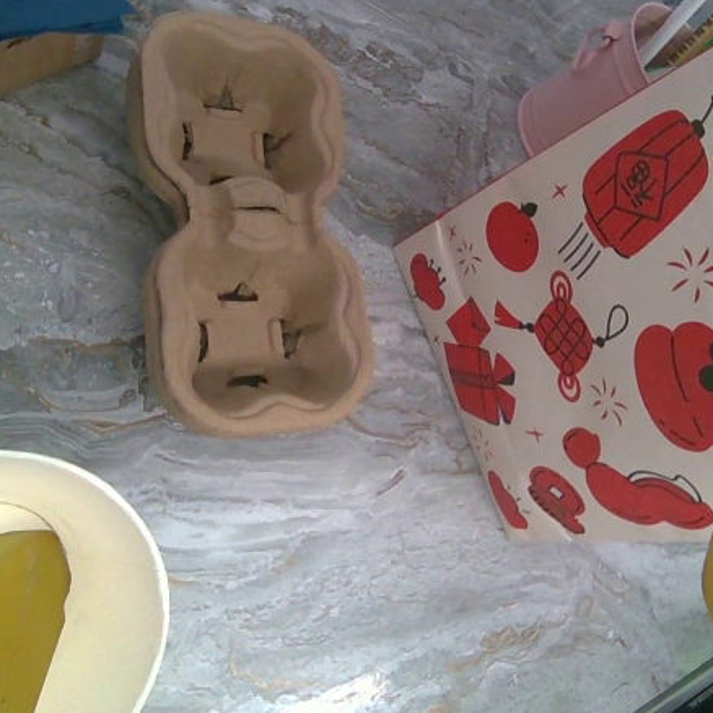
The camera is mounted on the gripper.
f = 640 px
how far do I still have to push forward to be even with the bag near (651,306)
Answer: ~0.164 m
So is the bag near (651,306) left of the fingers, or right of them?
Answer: right
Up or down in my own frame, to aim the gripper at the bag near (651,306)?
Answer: down
